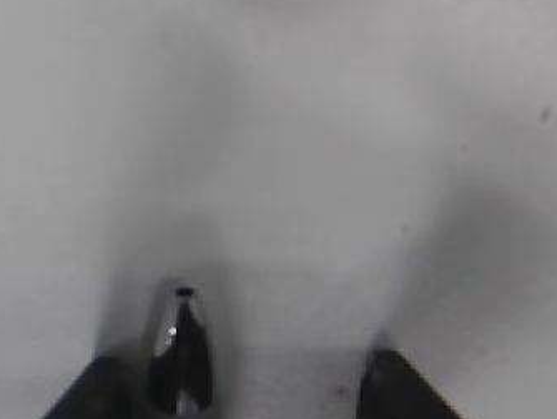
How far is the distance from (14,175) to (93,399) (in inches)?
1.19

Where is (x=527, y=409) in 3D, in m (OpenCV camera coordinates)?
(0.036, 0.029, 0.121)

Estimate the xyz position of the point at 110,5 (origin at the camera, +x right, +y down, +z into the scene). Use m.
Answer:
(-0.020, -0.024, 0.095)

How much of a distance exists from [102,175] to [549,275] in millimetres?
61

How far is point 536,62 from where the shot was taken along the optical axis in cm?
9.9

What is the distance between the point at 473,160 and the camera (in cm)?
10.4

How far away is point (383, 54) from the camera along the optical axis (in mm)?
98

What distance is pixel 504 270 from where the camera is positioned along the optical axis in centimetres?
11.1

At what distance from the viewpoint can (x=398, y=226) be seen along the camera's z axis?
10.8cm

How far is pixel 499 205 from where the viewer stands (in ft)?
0.35

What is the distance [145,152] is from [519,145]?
4.7 cm

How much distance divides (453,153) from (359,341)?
1.19 inches

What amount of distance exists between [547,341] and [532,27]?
4.5cm

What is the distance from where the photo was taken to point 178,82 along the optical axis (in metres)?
0.10

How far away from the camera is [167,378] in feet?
0.36

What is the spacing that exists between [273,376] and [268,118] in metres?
0.04

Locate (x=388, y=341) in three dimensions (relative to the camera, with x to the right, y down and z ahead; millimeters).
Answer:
(15, 19, 116)

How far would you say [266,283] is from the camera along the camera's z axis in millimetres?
111
